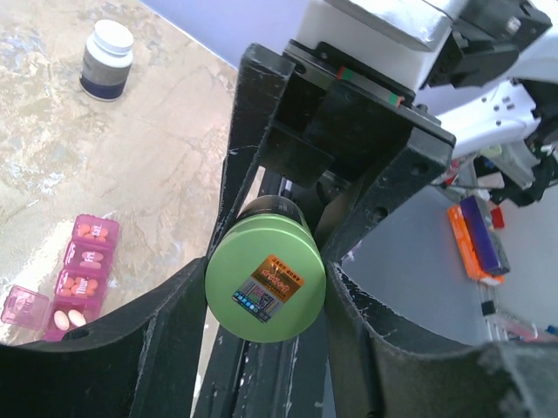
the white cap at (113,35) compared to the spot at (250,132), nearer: The spot at (250,132).
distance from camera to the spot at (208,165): 48.4 cm.
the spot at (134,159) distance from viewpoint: 42.1 cm.
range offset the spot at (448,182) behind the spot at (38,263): 54.8 cm.
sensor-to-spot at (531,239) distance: 191.0 cm.
